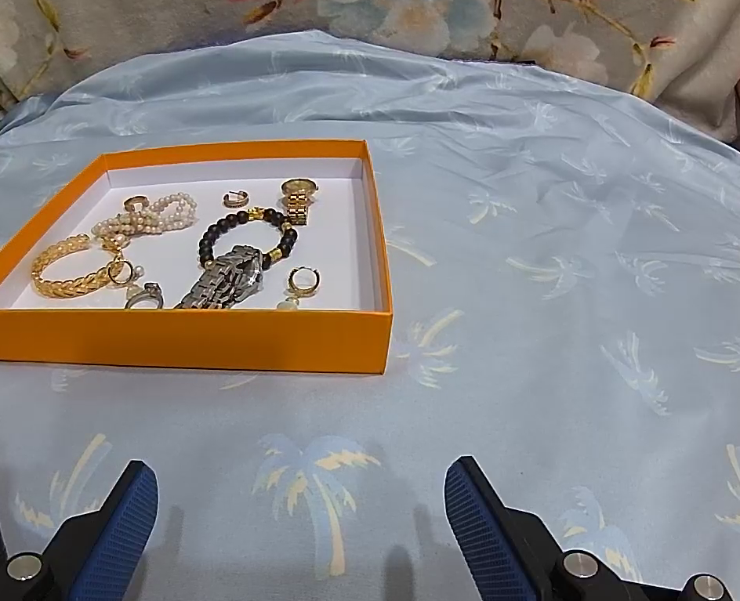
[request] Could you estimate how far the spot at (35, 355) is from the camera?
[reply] 7.2 in
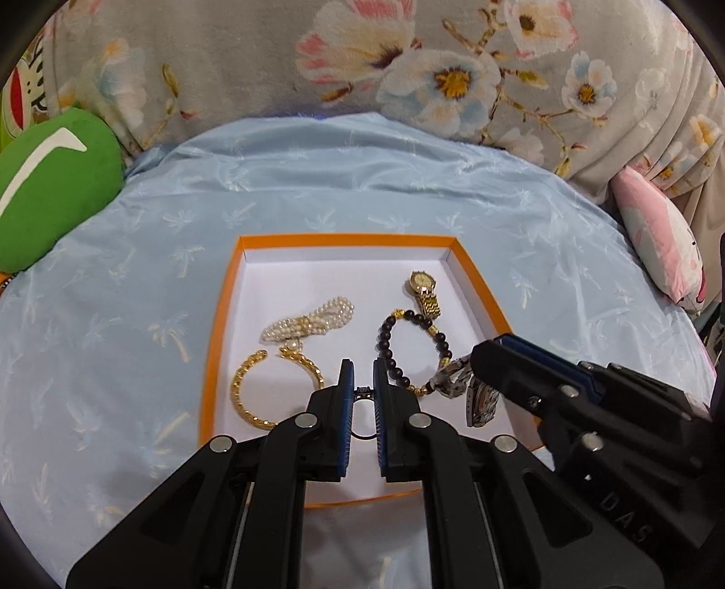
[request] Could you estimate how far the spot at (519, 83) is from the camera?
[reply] 13.3 in
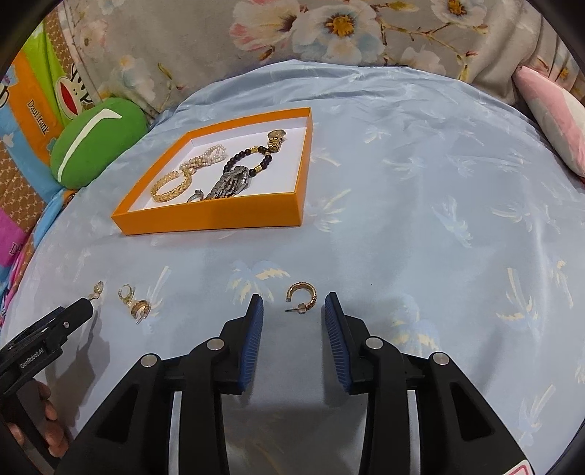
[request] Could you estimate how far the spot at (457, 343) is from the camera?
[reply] 3.7 in
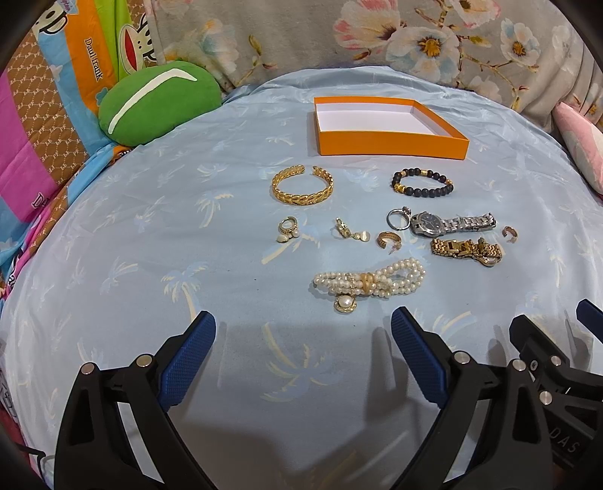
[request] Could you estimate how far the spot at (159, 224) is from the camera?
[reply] 8.2 in
